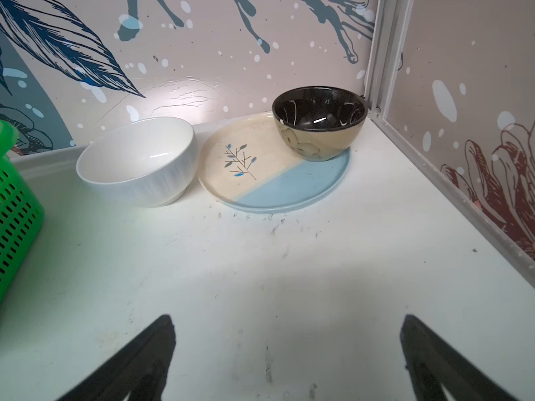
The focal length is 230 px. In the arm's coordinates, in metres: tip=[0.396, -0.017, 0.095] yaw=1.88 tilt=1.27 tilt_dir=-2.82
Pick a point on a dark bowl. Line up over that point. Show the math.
Dark bowl: at (318, 121)
Where the gripper would land: (291, 373)
Error right in the picture: about 0.042 m
Error up in the picture: about 0.267 m
Picture right, in the arm's axes = (cos(yaw), sin(yaw)) = (cos(1.88), sin(1.88)) = (-0.304, 0.953)
Picture up, in the arm's axes = (-sin(yaw), cos(yaw)) = (-0.953, -0.304)
Move = error right * picture right + error up * picture up = 0.042 * (-0.304, 0.953) + 0.267 * (-0.953, -0.304) = (-0.267, -0.041) m
New position = tip + move = (0.396, -0.017) + (-0.267, -0.041) = (0.129, -0.058) m
Distance to move = sqrt((-0.267)^2 + (-0.041)^2) = 0.270 m
Already lined up (within 0.02 m)? 0.270 >= 0.02, so no
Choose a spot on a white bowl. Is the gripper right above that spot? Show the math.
White bowl: at (139, 163)
Where the gripper would land: (291, 373)
Error right in the picture: about -0.199 m
Error up in the picture: about 0.209 m
Picture right, in the arm's axes = (cos(yaw), sin(yaw)) = (cos(1.88), sin(1.88)) = (-0.304, 0.953)
Picture up, in the arm's axes = (-sin(yaw), cos(yaw)) = (-0.953, -0.304)
Move = error right * picture right + error up * picture up = -0.199 * (-0.304, 0.953) + 0.209 * (-0.953, -0.304) = (-0.139, -0.253) m
New position = tip + move = (0.396, -0.017) + (-0.139, -0.253) = (0.257, -0.270) m
Distance to move = sqrt((-0.139)^2 + (-0.253)^2) = 0.289 m
Lined up (within 0.02 m)? 0.289 >= 0.02, so no
